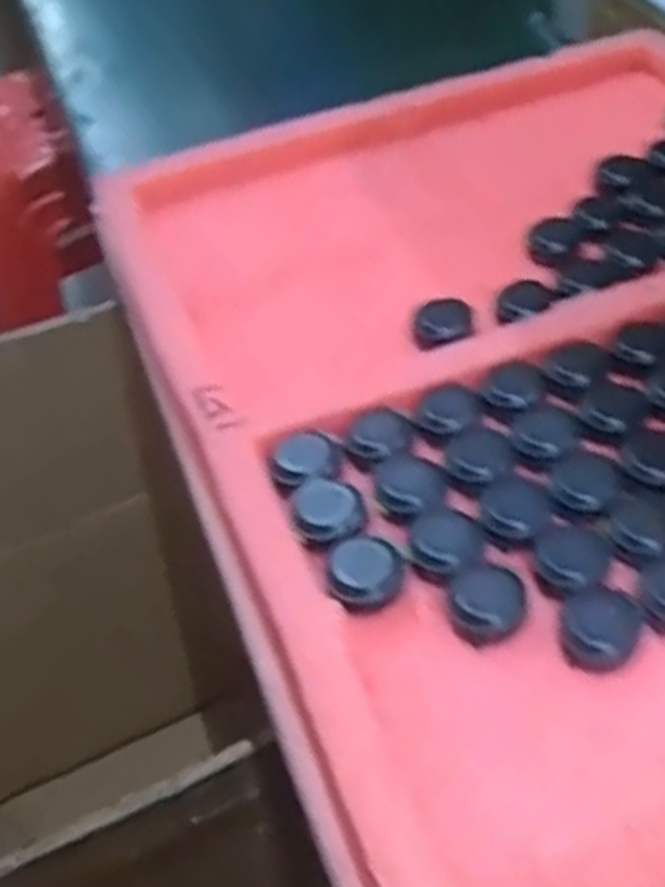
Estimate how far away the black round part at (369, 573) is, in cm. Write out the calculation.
Edges: (325, 573), (404, 573)
Real size ~ 2.9 cm
Size in pixels = 404 - 325 = 79 px
Focal length ~ 1020 px
Depth = focal length * real size / size in pixels = 1020 * 2.9 / 79 = 37.4 cm
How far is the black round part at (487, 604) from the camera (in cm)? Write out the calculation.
Edges: (485, 562), (485, 645)
Real size ~ 3.0 cm
Size in pixels = 645 - 562 = 83 px
Depth = focal length * real size / size in pixels = 1020 * 3.0 / 83 = 36.9 cm
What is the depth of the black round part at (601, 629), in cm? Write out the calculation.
Edges: (601, 586), (601, 672)
Real size ~ 3.0 cm
Size in pixels = 672 - 586 = 86 px
Depth = focal length * real size / size in pixels = 1020 * 3.0 / 86 = 35.6 cm
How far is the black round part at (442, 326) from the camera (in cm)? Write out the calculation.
Edges: (411, 324), (473, 324)
Real size ~ 2.8 cm
Size in pixels = 473 - 411 = 62 px
Depth = focal length * real size / size in pixels = 1020 * 2.8 / 62 = 46.1 cm
